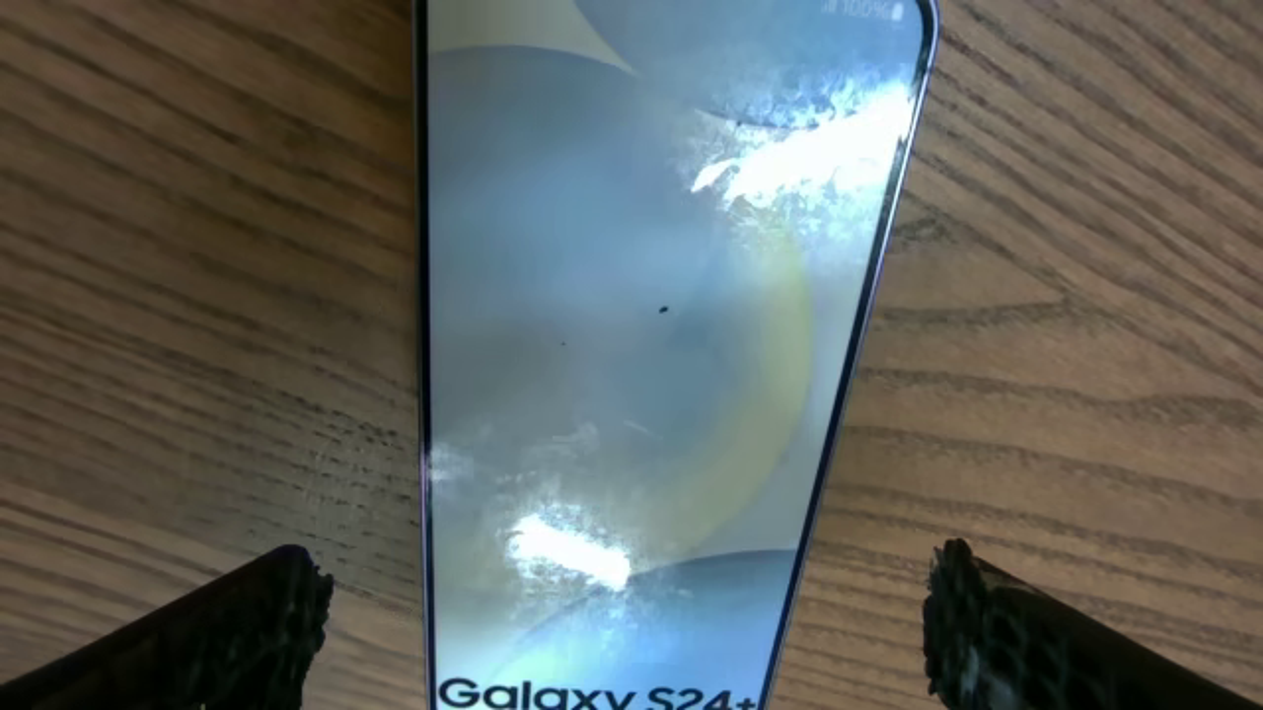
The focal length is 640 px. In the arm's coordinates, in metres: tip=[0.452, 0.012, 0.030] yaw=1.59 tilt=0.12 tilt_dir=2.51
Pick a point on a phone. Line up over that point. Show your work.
Phone: at (664, 139)
Spot straight below the gripper: (618, 486)
Error right in the picture ≈ 0.007 m
Error up in the picture ≈ 0.062 m
Picture right, in the arm's axes = (cos(yaw), sin(yaw)) = (cos(1.59), sin(1.59)) = (-0.019, 1.000)
Picture up, in the arm's axes = (-sin(yaw), cos(yaw)) = (-1.000, -0.019)
Move = error right × picture right + error up × picture up = 0.007 × (-0.019, 1.000) + 0.062 × (-1.000, -0.019) = (-0.062, 0.006) m
New position = tip + move = (0.452, 0.012) + (-0.062, 0.006) = (0.390, 0.018) m
Distance to move = √((-0.062)² + 0.006²) = 0.062 m
Lined up before the move (within 0.02 m)? 0.062 ≥ 0.02, so no
